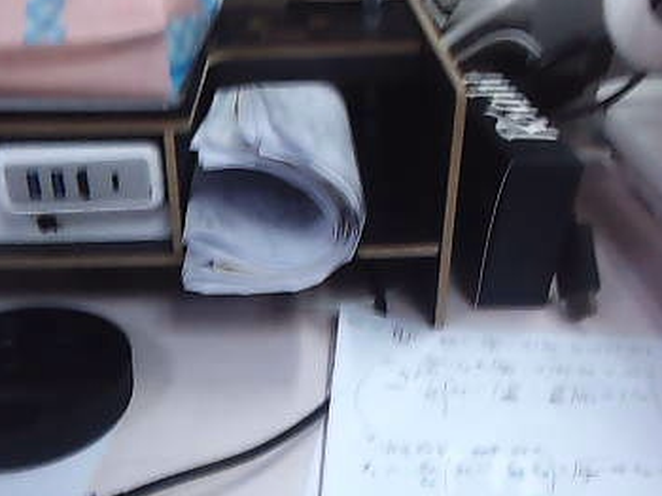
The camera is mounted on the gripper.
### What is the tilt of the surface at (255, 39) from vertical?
87 degrees.

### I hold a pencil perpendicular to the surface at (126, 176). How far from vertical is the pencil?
81 degrees.

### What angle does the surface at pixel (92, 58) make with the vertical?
13 degrees.

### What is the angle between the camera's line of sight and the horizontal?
27 degrees.

